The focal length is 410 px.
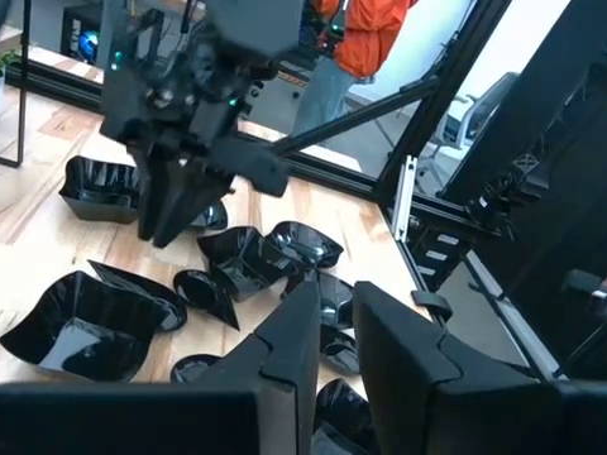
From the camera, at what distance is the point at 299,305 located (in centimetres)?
8.9

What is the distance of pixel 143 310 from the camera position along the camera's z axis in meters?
0.331

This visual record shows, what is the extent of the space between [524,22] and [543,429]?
3.480 m

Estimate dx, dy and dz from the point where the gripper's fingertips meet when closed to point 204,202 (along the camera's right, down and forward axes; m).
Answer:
(-0.092, -0.041, 0.230)

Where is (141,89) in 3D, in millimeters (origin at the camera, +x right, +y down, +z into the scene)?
(-116, -99, 291)

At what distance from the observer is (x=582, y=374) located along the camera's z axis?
1906 millimetres

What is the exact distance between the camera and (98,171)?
0.467 metres

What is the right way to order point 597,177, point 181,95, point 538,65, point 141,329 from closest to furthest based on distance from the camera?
point 181,95 → point 141,329 → point 597,177 → point 538,65

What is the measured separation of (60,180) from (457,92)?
1.946 feet

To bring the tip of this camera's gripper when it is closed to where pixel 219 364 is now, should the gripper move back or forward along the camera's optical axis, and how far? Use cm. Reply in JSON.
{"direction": "back", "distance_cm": 4.6}

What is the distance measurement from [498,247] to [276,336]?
2714 millimetres

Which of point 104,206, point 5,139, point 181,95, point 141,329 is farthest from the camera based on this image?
point 5,139

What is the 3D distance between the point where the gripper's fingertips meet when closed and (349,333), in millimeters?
349

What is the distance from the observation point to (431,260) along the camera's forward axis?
0.834 meters

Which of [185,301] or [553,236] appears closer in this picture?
[185,301]

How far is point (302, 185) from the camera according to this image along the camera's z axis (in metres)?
0.714

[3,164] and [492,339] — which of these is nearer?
[3,164]

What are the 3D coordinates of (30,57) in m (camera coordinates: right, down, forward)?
(-0.452, -0.282, 0.672)

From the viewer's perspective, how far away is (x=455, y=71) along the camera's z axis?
2.116ft

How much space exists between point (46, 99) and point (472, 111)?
3.164 metres

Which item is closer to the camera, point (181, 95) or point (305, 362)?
point (305, 362)

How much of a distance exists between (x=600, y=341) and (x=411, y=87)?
6.118 feet

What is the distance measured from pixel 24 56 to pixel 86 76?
1.098 ft

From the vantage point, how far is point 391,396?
0.250ft

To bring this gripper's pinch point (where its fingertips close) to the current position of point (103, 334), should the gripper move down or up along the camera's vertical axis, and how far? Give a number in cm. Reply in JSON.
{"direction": "down", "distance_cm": 6.7}

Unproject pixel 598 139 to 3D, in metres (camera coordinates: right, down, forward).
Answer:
(1.509, -0.449, 2.085)

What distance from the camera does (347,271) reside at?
55.1 cm
